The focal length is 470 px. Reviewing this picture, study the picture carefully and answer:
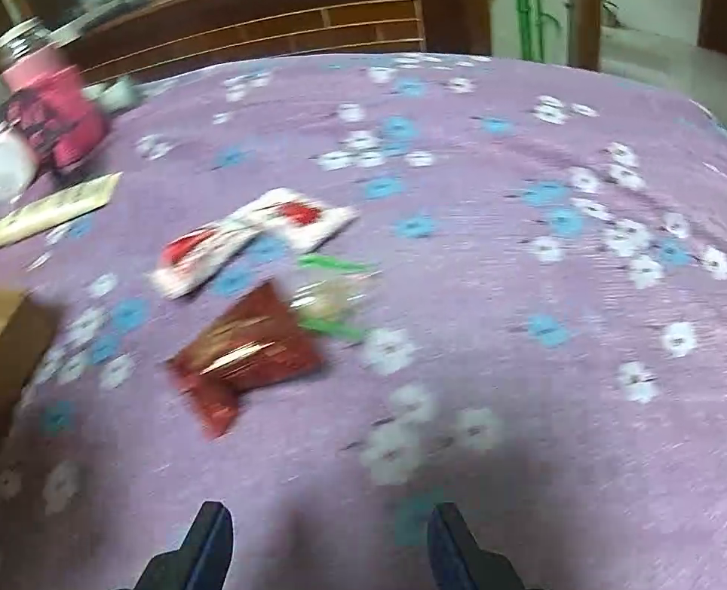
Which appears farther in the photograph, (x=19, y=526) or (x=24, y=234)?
(x=24, y=234)

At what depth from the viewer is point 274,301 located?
19.9cm

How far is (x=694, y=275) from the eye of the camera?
210 mm

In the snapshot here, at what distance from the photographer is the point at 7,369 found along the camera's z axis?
20.5 centimetres

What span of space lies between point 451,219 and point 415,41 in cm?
86.4

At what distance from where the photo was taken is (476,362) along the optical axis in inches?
7.71

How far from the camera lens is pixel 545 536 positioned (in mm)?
140

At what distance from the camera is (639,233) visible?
0.777 ft

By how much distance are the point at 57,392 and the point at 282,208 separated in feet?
0.557

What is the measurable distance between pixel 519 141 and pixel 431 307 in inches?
6.56

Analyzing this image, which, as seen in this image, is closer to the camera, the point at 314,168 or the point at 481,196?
the point at 481,196

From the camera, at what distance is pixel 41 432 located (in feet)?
0.649

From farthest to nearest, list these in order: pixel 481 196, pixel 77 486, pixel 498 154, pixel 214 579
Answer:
pixel 498 154, pixel 481 196, pixel 77 486, pixel 214 579

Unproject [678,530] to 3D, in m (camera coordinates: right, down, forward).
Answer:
(0.122, 0.080, 0.129)

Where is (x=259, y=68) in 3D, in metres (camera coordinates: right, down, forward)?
(-0.103, -0.247, 0.448)

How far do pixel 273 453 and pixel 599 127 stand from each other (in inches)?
12.89

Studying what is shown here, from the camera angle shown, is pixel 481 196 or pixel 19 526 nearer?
pixel 19 526

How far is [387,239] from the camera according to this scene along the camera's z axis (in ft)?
0.847

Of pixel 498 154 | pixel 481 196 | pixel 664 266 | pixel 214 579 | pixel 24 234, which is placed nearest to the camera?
pixel 214 579

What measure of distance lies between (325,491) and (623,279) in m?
0.181

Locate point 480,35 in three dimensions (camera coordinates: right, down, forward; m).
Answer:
(0.266, -0.595, 0.908)

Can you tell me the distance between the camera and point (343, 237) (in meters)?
0.264

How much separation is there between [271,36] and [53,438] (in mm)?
1018
